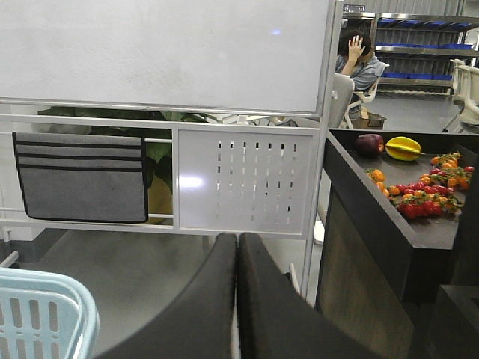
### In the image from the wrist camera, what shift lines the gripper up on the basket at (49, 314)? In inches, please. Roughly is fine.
7 to the left and 7 down

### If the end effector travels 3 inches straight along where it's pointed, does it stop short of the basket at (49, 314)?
yes

